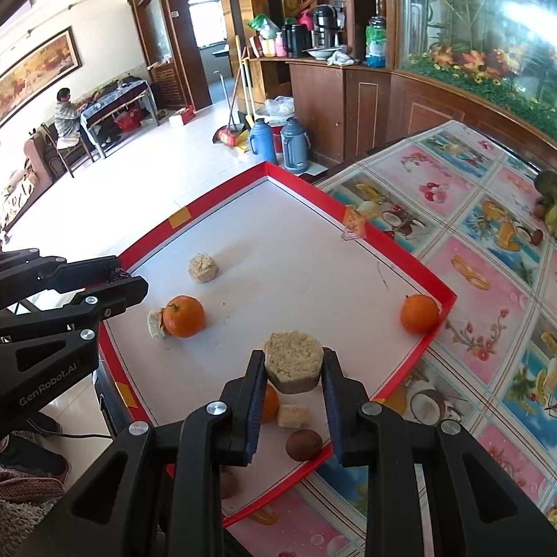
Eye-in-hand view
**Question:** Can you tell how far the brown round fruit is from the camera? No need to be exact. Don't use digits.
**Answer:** fifteen centimetres

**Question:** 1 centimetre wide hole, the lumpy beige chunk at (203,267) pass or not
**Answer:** no

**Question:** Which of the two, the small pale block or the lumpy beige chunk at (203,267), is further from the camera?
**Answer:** the lumpy beige chunk

